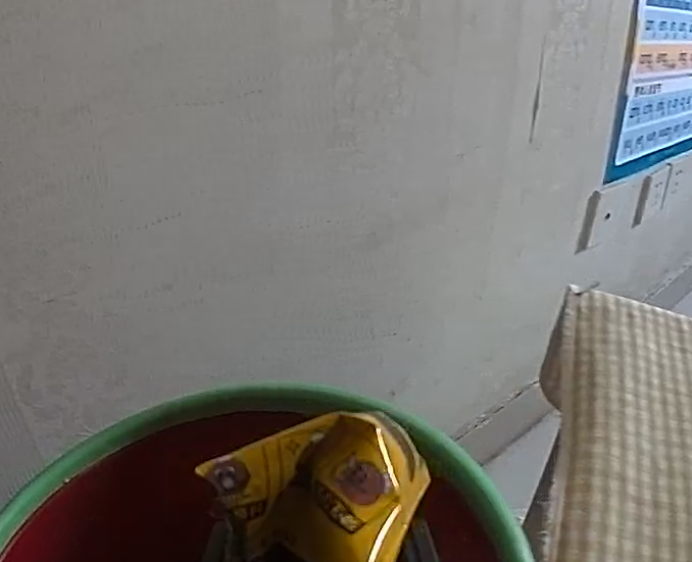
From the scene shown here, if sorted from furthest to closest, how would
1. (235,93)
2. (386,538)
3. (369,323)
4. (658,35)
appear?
(658,35)
(369,323)
(235,93)
(386,538)

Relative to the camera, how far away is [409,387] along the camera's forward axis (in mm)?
663

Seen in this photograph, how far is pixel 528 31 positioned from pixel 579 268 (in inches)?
15.82

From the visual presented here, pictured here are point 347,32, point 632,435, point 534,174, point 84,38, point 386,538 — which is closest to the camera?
point 386,538

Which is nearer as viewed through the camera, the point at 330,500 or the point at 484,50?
the point at 330,500

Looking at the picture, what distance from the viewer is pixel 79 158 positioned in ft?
1.067

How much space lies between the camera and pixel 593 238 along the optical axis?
31.92 inches

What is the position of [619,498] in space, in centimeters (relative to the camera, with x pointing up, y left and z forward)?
(-10.6, -14.2, 28.7)

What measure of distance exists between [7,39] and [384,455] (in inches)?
11.30

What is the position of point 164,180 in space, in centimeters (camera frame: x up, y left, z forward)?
(6.4, 10.8, 36.8)

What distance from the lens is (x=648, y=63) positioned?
0.720m

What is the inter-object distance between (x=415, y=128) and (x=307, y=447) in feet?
1.398

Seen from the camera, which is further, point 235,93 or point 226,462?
point 235,93

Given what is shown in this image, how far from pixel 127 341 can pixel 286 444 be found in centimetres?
32.7

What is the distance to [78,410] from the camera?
0.392m

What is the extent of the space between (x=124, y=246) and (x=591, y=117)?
548 mm

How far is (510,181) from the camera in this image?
0.621 meters

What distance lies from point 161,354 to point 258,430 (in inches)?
5.84

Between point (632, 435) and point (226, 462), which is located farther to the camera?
point (632, 435)

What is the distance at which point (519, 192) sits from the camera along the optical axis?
63.9 cm

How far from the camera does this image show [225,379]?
47.5cm

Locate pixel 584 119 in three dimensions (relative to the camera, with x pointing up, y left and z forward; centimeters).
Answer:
(19.1, -26.9, 66.7)

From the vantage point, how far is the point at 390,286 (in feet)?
1.846
